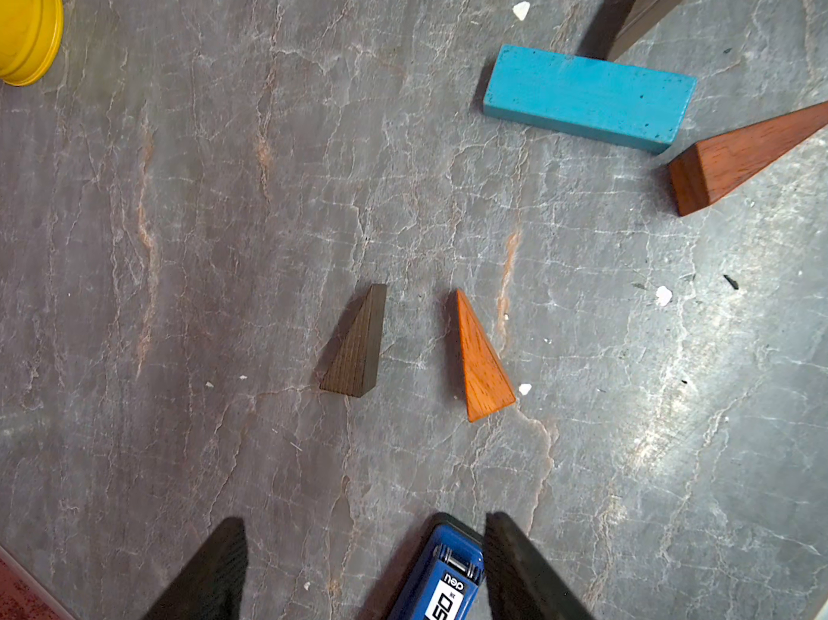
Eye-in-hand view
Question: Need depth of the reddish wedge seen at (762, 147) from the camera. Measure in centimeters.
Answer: 16.2 centimeters

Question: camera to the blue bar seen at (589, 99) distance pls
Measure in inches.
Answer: 7.6 inches

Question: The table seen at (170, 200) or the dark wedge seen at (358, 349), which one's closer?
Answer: the dark wedge

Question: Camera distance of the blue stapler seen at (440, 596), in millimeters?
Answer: 202 millimeters

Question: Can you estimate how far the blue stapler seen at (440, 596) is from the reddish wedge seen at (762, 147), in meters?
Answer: 0.236 meters

